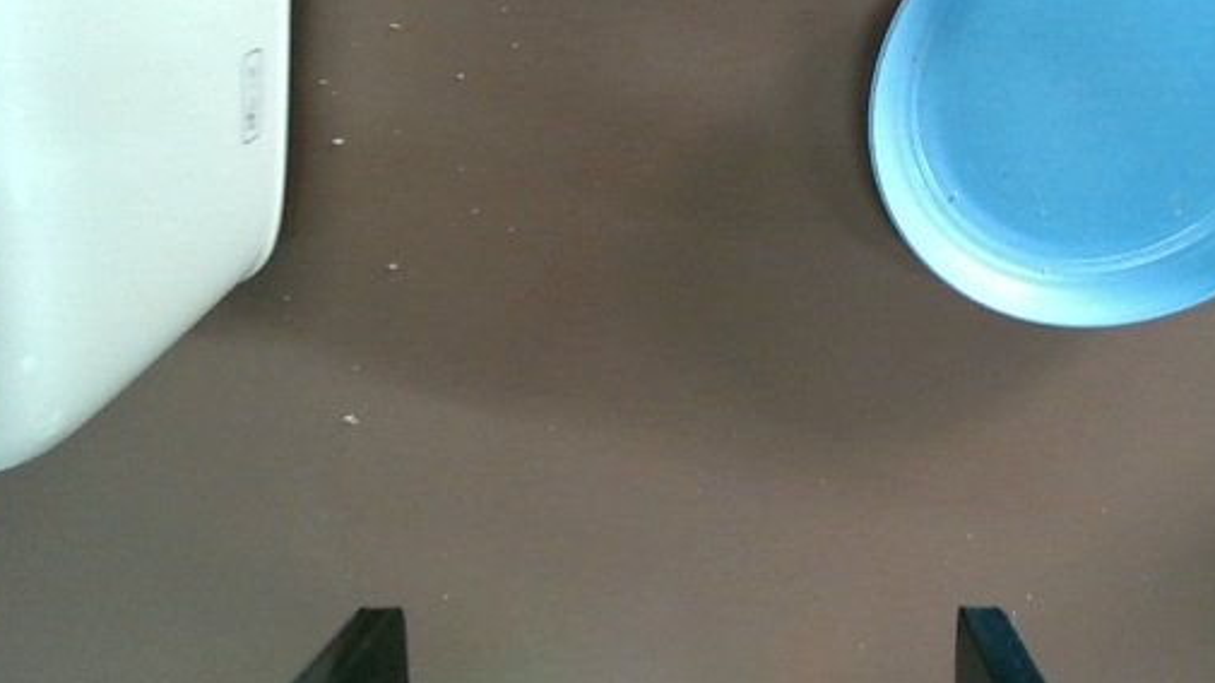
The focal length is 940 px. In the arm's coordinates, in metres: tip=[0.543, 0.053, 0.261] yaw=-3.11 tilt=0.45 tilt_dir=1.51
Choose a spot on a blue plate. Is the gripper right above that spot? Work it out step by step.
Blue plate: pixel (1129, 73)
Where the gripper would land: (744, 93)
Offset right in the picture ≈ 0.157 m
Offset up in the picture ≈ 0.010 m
Picture right, in the arm's axes = (cos(yaw), sin(yaw)) = (cos(-3.11), sin(-3.11)) = (-1.000, -0.032)
Picture up, in the arm's axes = (-sin(yaw), cos(yaw)) = (0.032, -1.000)
Move = offset right × picture right + offset up × picture up = 0.157 × (-1.000, -0.032) + 0.010 × (0.032, -1.000) = (-0.157, -0.015) m
Target = tip + move = (0.543, 0.053) + (-0.157, -0.015) = (0.386, 0.038) m
Length of the move = √((-0.157)² + (-0.015)²) = 0.158 m
Lined up (within 0.02 m)? 0.158 ≥ 0.02, so no
